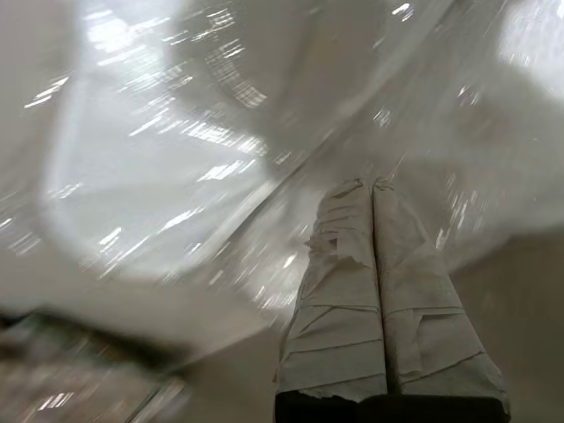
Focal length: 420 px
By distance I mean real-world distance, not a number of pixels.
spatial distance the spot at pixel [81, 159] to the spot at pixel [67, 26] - 7 centimeters
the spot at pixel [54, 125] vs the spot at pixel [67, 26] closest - the spot at pixel [67, 26]
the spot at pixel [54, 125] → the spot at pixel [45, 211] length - 7 centimeters
